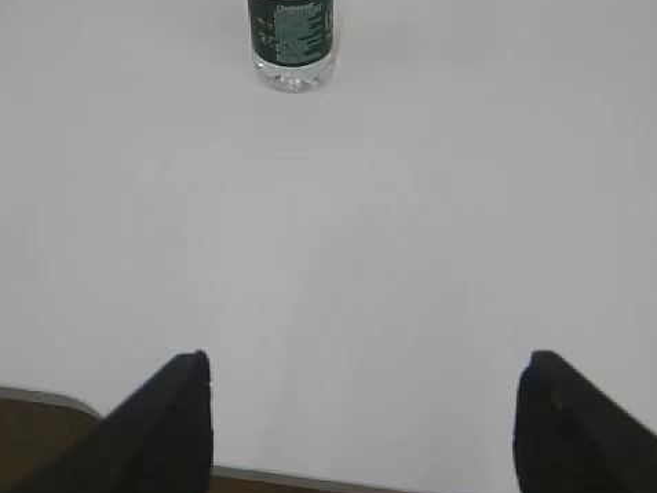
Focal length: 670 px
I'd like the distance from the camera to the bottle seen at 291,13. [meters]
It's 0.435 meters away.
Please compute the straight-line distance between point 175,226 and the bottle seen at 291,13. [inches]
~6.1 inches
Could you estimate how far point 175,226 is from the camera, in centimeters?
41.9 centimeters, roughly.
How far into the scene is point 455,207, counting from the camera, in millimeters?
Around 434 millimeters.
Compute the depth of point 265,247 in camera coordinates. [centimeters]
It's roughly 41.2 centimeters from the lens.
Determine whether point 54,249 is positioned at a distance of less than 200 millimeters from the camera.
nope
